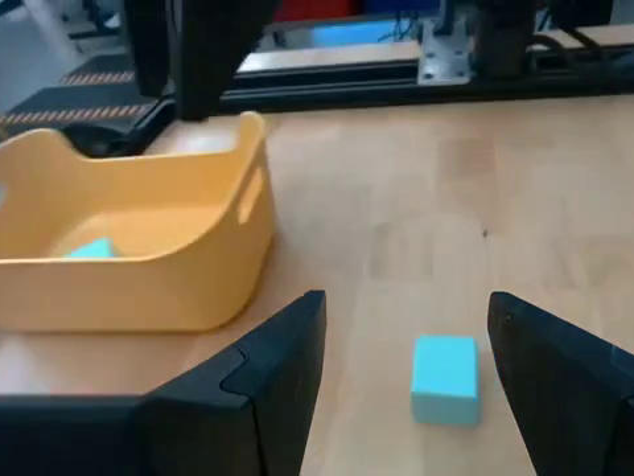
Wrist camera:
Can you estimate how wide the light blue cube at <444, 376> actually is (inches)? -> about 1.1 inches
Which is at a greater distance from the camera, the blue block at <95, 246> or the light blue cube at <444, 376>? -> the blue block
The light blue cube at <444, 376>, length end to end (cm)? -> about 4.1 centimetres
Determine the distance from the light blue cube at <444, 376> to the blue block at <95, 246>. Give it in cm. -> about 24.2 centimetres
